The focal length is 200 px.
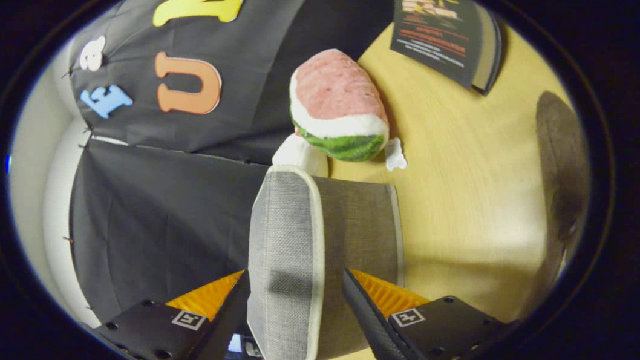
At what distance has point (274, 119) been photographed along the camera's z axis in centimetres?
71.7

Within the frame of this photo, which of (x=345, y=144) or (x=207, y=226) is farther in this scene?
(x=207, y=226)

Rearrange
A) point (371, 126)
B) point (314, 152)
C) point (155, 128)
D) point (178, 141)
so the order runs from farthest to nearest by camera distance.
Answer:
point (178, 141), point (155, 128), point (314, 152), point (371, 126)

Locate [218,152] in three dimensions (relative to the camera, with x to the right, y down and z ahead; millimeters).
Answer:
(-522, -170, 907)

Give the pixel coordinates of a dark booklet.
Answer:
(440, 24)

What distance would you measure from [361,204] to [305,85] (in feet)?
0.794

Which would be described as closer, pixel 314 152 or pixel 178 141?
pixel 314 152

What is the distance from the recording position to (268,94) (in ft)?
1.961

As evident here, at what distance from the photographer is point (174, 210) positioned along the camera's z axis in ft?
2.508

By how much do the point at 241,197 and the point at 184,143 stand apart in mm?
457

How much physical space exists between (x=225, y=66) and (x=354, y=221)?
0.646 metres

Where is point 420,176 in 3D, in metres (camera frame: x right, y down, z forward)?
(0.134, -0.005, 0.236)

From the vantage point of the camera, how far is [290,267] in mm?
133

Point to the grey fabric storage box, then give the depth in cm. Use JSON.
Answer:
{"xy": [301, 255], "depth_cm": 13.7}

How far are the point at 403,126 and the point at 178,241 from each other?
3.409 ft

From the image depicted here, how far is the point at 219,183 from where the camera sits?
89.2 cm

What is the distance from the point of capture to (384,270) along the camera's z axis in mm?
192

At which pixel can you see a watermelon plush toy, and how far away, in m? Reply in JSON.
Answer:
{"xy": [338, 106], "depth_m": 0.245}

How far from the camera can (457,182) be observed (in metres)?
0.182

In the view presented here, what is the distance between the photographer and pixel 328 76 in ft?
0.893

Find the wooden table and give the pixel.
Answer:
(471, 176)
